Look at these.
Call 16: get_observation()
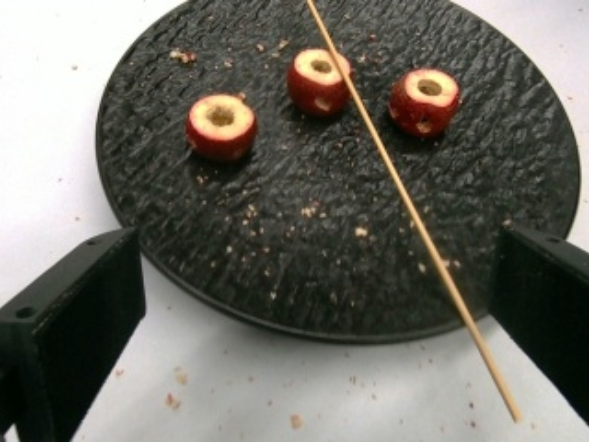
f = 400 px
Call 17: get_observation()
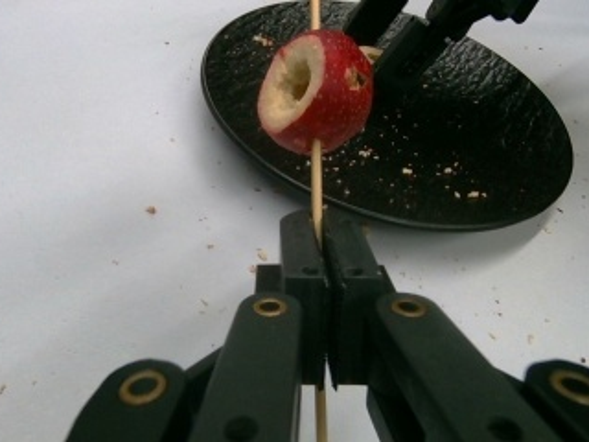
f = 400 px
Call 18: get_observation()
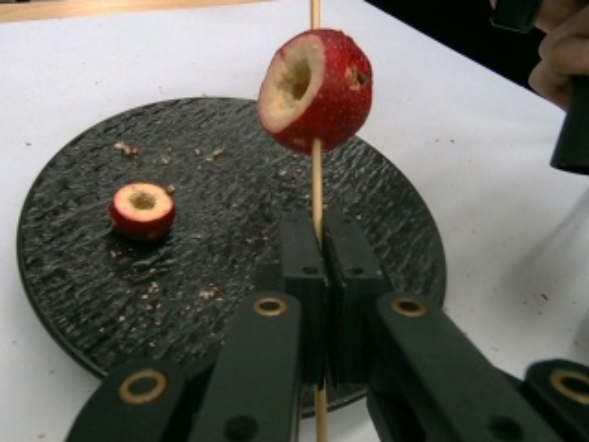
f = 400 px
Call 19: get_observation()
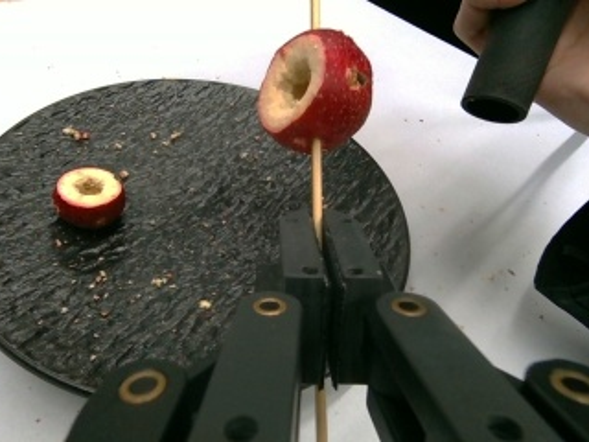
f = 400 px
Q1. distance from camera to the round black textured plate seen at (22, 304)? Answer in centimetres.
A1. 14.0 centimetres.

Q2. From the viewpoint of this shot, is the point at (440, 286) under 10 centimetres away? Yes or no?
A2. No.

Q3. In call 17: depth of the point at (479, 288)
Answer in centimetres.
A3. 17.9 centimetres.

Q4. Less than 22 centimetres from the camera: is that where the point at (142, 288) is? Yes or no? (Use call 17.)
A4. Yes.

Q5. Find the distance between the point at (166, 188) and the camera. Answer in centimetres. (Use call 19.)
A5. 20.9 centimetres.

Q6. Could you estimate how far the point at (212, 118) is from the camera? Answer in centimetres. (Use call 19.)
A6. 25.2 centimetres.

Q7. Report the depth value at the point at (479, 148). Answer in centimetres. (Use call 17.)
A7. 22.7 centimetres.

